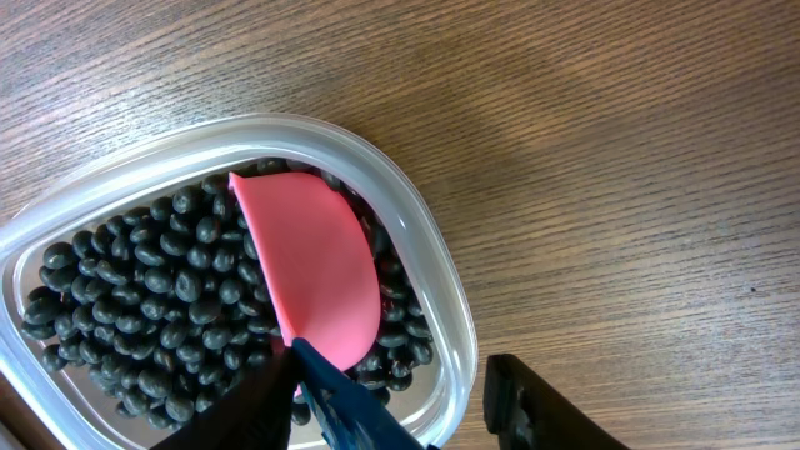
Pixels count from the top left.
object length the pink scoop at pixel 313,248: 2.5 inches
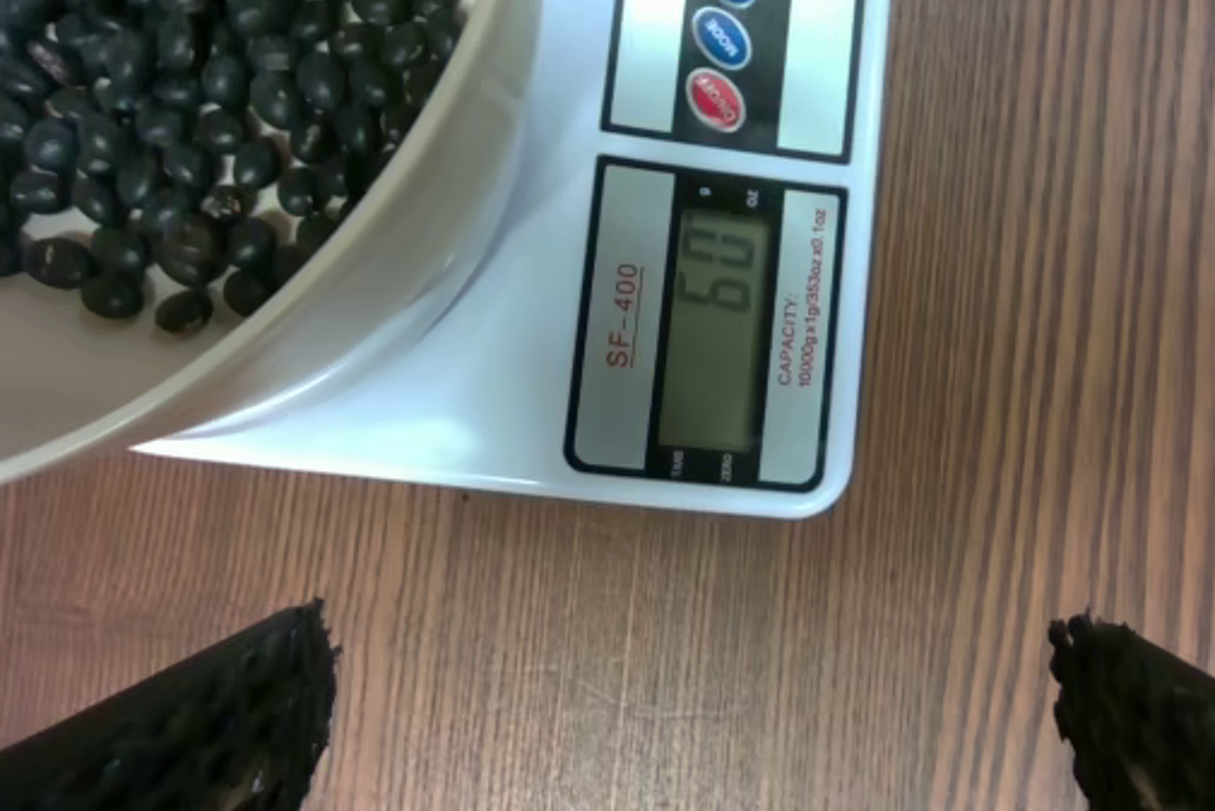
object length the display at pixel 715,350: 2.0 inches
